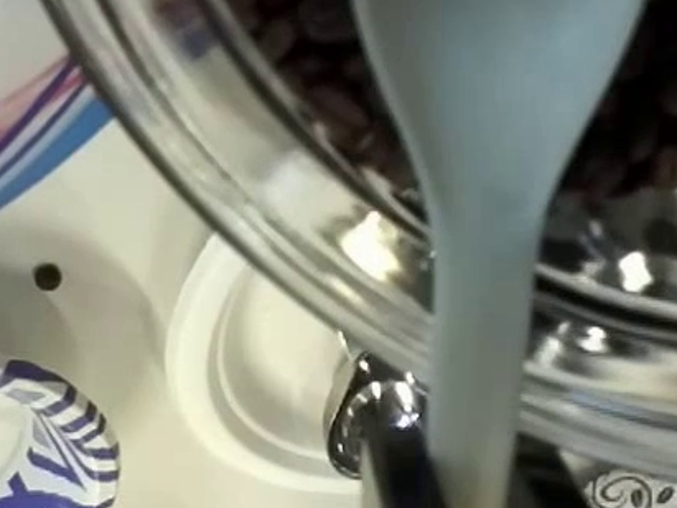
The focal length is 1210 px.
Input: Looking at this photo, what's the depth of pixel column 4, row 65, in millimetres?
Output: About 239 mm from the camera.
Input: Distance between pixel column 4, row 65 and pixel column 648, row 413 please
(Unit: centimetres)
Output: The distance is about 13.8 cm.
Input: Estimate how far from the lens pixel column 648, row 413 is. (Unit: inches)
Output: Close to 7.7 in.
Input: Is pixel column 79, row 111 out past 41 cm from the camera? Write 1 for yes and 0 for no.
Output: 0
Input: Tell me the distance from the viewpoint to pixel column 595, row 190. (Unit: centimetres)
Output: I'd estimate 20.1 cm.
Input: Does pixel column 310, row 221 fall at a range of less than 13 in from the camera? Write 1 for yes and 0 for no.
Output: 1
